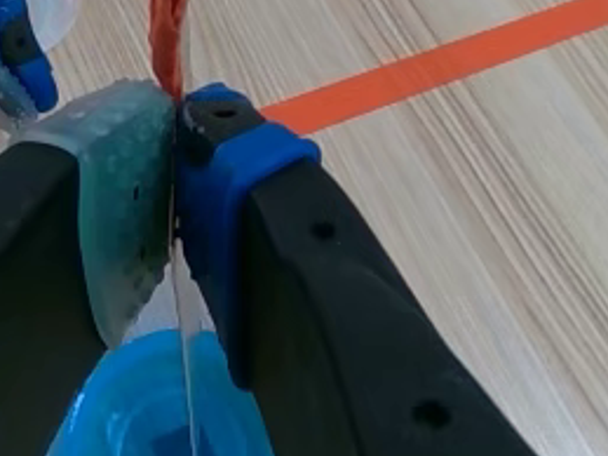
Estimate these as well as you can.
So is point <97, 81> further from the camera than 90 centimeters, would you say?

no

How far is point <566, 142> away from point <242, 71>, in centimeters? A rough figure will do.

15 centimeters

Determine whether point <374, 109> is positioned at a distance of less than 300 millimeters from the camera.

no

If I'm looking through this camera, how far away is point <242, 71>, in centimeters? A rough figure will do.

42 centimeters

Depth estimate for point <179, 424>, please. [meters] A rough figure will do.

0.35 meters

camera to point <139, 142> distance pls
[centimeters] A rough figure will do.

11 centimeters

